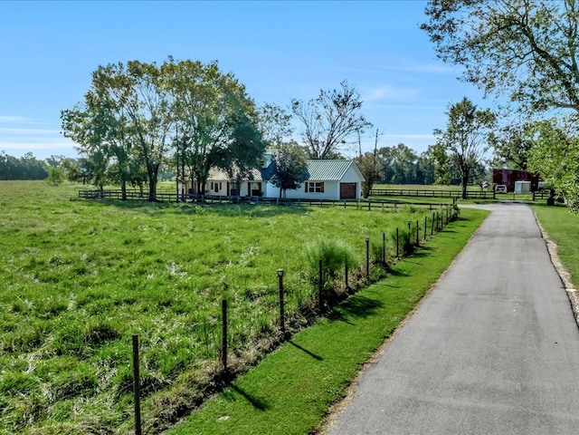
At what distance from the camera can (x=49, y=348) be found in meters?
6.90

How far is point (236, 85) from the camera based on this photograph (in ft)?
140

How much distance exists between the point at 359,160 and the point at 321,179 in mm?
11867

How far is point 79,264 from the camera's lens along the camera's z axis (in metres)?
12.2

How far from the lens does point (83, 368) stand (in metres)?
6.20

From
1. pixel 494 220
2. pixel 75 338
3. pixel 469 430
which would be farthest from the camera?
pixel 494 220

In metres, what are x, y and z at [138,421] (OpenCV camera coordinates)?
(-1.65, 2.24, 4.48)

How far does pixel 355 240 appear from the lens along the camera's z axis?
17.5 m

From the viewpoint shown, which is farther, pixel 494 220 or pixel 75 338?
pixel 494 220

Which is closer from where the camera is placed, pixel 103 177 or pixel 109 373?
pixel 109 373

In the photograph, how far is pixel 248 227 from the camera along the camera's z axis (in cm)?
2119

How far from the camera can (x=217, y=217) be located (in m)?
25.6

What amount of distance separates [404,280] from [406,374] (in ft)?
19.5

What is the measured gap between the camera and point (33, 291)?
31.6 ft

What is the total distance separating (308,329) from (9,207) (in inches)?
1140

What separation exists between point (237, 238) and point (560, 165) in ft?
41.4

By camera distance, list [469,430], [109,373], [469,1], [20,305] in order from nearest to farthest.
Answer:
[469,430]
[109,373]
[20,305]
[469,1]

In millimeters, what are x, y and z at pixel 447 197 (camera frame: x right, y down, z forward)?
(21214, -2735, 54938)

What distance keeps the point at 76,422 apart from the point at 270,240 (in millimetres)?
12589

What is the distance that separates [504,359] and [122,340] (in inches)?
257

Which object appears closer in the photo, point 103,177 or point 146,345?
point 146,345

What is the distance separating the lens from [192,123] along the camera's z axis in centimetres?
4241

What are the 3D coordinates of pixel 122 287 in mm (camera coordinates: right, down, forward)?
(-4201, 1765, 10289)
